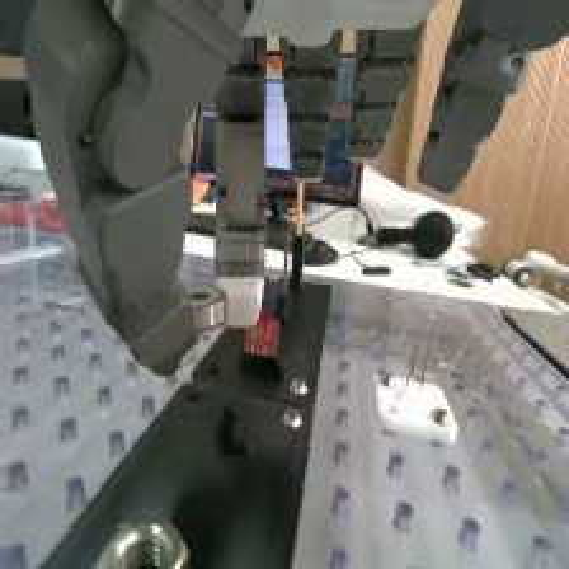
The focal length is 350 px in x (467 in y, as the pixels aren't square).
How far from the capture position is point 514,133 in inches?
84.64

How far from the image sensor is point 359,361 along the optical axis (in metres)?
0.237

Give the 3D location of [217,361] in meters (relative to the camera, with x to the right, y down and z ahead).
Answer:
(-0.041, 0.034, 0.201)

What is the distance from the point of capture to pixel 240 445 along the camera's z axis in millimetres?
145

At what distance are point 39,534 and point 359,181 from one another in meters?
0.929

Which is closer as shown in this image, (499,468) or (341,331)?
(499,468)

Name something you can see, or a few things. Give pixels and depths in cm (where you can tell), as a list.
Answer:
- black strip (204,471): 13.1 cm
- threaded metal ring (146,547)
- small shiny metal bearing (207,308)
- small white plate (417,410): 18.1 cm
- small red block (265,336): 20.1 cm

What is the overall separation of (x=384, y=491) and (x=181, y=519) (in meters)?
0.080

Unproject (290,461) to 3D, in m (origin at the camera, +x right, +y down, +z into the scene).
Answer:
(0.001, 0.055, 0.141)

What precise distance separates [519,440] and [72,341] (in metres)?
0.263

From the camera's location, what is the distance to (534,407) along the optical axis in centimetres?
21.1

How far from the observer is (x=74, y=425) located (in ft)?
0.510

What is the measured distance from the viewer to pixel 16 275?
30.6cm

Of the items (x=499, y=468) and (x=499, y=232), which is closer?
(x=499, y=468)

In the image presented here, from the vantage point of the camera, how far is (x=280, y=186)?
1017 mm

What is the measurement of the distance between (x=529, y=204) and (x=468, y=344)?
2.437 meters

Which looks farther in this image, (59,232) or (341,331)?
(59,232)

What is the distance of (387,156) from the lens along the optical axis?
241.9cm
